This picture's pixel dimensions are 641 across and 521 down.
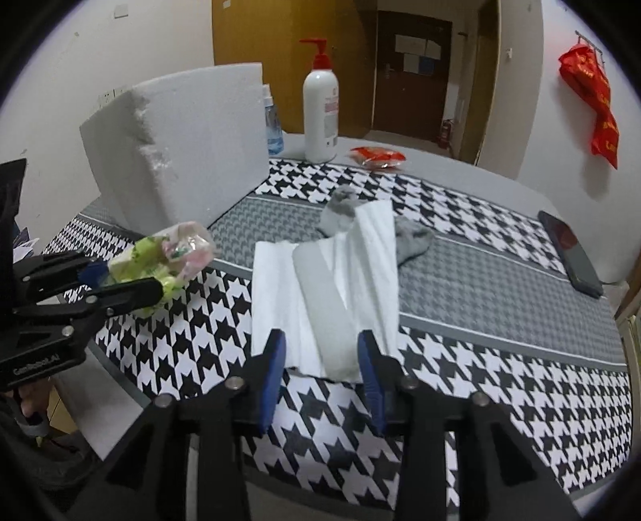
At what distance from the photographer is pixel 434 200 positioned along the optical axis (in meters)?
0.28

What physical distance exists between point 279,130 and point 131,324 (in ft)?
1.23

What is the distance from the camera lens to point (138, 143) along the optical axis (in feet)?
0.43

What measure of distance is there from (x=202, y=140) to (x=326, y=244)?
5.94 inches

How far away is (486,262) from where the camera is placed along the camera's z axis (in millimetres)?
200

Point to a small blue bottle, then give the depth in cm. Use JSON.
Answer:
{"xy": [273, 128], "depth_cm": 36.5}

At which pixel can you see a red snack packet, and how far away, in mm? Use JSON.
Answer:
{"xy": [377, 156], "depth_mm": 316}

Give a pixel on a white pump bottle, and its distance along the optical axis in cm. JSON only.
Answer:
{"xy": [321, 116], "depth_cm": 29.2}

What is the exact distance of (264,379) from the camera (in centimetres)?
8.2

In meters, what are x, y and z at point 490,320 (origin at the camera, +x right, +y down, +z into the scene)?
(0.132, 0.037, 0.155)

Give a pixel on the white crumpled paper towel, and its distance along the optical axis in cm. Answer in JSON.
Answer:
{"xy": [374, 287], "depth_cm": 14.7}

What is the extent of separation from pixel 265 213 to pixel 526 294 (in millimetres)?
279

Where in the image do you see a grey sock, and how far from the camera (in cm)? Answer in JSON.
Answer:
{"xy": [413, 240], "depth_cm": 19.3}

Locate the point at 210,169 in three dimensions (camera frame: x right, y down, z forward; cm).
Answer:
(-10.8, -10.1, 20.8)

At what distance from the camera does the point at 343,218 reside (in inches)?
8.94

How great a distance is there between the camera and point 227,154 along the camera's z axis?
0.22 metres

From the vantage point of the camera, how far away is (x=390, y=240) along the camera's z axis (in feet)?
0.51

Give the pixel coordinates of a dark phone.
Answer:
[569,252]

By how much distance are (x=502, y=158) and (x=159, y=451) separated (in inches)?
67.58

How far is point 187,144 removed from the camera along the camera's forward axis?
16.9cm

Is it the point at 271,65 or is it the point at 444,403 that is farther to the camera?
the point at 271,65

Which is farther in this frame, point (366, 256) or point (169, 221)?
point (169, 221)

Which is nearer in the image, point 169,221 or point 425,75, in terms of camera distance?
point 169,221
